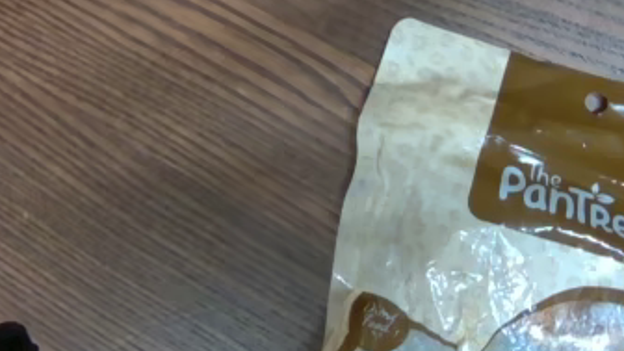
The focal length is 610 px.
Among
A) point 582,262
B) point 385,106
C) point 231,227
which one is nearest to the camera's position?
point 582,262

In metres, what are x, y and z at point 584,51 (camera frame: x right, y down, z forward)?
(0.099, -0.045, 0.213)

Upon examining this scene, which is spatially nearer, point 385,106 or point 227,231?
point 385,106

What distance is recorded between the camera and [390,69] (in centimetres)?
22.2

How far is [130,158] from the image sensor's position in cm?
24.4

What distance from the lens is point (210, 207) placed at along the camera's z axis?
240mm

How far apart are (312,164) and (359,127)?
0.96 inches

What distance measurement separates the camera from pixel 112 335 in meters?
0.25

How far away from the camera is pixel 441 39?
219mm

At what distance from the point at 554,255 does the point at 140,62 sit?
0.17 m

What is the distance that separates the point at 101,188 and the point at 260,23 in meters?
0.09

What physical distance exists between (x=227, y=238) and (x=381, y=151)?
0.235 feet

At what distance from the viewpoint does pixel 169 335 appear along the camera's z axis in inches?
9.71

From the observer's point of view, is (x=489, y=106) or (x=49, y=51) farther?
(x=49, y=51)

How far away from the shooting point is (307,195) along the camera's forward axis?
0.23m

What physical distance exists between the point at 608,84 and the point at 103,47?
19.3 cm

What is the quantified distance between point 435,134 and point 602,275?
0.07 metres

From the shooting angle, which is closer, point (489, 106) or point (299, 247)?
point (489, 106)

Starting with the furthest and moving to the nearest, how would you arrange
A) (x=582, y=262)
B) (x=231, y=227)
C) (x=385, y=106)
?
(x=231, y=227)
(x=385, y=106)
(x=582, y=262)

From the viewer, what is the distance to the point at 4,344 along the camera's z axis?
88 millimetres

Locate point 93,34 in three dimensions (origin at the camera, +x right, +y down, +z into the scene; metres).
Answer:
(-0.086, -0.056, 0.242)

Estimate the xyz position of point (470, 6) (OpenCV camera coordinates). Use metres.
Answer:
(0.059, -0.063, 0.218)

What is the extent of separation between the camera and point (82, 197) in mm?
248
